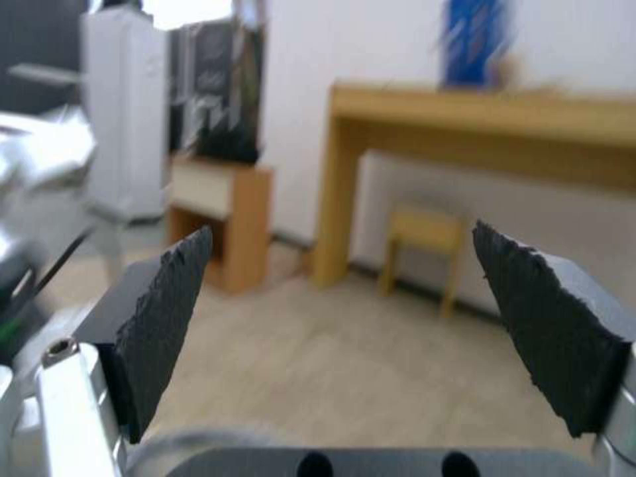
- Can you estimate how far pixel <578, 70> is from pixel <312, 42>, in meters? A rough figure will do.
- Taking depth into account, pixel <312, 42> and pixel <578, 70> are 1.40 m apart.
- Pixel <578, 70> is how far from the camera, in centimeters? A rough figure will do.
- Looking through the camera, pixel <578, 70> is about 136 cm away.
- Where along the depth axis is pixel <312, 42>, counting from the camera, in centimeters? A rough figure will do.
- The z-distance from the camera to pixel <312, 42> is 206 cm.
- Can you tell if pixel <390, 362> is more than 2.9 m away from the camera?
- no
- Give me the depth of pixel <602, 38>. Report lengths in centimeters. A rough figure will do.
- The distance between the lens and pixel <602, 38> is 131 cm.
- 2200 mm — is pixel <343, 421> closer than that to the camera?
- yes
